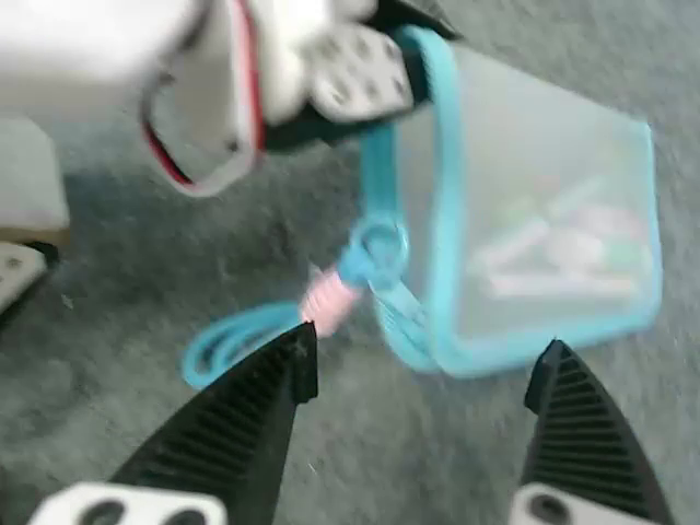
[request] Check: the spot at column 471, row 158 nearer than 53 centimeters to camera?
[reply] yes
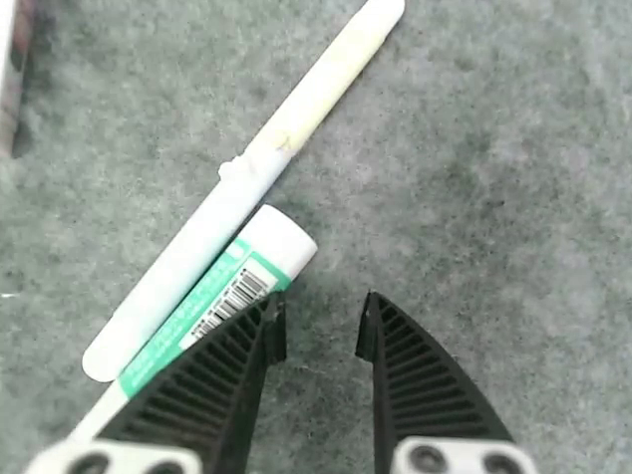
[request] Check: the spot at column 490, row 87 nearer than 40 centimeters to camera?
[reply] yes
